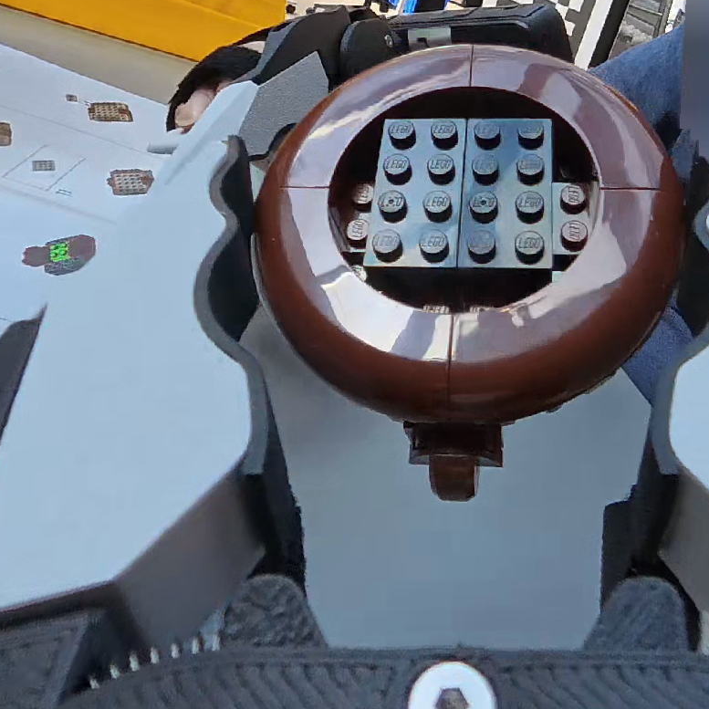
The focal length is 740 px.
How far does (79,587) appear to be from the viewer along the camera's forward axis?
0.072 m

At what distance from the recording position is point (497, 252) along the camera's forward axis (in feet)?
0.406

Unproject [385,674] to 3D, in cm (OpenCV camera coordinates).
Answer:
(0.3, 2.1, 5.9)

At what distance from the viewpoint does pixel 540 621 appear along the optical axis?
282 mm

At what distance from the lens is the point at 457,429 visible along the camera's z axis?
128 millimetres

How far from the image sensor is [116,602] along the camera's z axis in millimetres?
71

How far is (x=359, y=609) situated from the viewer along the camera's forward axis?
26.4 centimetres

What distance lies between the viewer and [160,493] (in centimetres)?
7.7

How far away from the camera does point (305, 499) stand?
0.293 m

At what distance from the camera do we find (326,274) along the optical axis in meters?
0.124
